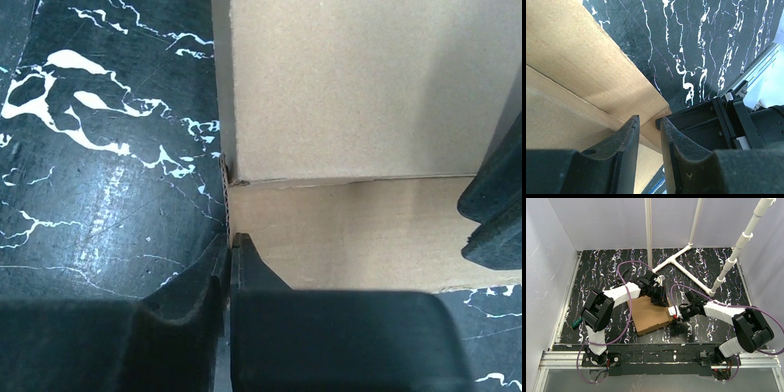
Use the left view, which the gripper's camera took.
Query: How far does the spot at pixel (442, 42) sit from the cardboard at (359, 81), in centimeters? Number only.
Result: 3.9
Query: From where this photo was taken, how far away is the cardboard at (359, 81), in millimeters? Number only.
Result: 137
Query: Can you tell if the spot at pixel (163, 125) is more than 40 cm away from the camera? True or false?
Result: False
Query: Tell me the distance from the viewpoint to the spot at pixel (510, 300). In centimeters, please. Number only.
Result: 20.2
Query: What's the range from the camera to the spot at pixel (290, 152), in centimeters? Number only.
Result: 13.3
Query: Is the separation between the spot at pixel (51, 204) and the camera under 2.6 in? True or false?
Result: False
